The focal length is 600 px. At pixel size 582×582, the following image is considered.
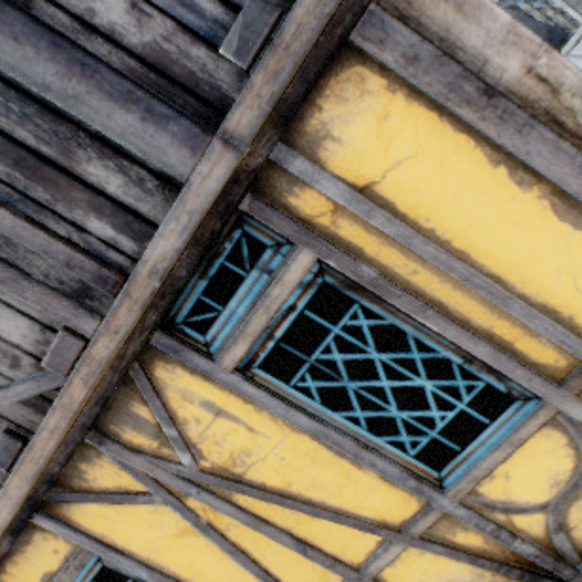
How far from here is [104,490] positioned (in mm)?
3281

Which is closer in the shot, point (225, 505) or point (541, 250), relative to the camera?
point (541, 250)

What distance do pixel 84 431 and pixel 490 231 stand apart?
7.21 feet

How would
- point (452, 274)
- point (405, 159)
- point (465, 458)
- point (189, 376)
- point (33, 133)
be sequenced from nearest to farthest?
1. point (33, 133)
2. point (405, 159)
3. point (452, 274)
4. point (189, 376)
5. point (465, 458)

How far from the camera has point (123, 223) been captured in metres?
2.40

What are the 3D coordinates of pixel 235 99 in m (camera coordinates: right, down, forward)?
(-0.21, -0.70, 2.23)

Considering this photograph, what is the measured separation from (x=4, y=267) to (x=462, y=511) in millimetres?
2631

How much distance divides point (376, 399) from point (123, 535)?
170 centimetres

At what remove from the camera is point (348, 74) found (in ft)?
8.09

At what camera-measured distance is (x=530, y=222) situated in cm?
275

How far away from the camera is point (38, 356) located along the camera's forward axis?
263 cm

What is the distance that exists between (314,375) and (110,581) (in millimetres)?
1927

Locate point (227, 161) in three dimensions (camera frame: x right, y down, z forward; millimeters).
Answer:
(-247, -484, 2274)

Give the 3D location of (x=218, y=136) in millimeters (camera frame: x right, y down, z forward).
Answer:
(-278, -567, 2235)

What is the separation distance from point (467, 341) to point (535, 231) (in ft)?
1.84

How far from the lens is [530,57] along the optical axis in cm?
251

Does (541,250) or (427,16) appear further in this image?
(541,250)

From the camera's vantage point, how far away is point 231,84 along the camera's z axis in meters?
2.21

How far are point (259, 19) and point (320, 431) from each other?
1.95 m

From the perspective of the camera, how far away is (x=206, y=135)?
2241 mm

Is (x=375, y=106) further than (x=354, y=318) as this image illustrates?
No

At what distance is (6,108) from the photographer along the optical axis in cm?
220

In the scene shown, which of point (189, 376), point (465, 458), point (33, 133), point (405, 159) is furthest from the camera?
point (465, 458)
